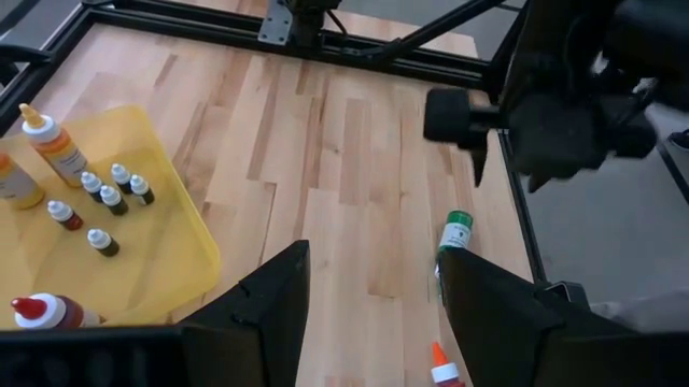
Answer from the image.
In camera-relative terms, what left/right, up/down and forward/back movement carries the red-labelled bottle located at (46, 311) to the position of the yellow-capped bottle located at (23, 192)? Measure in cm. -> Left 12.8 cm, up 9.5 cm, forward 11.6 cm.
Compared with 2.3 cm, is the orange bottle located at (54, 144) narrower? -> No.
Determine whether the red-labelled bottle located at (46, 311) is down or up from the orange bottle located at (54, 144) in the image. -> Down.
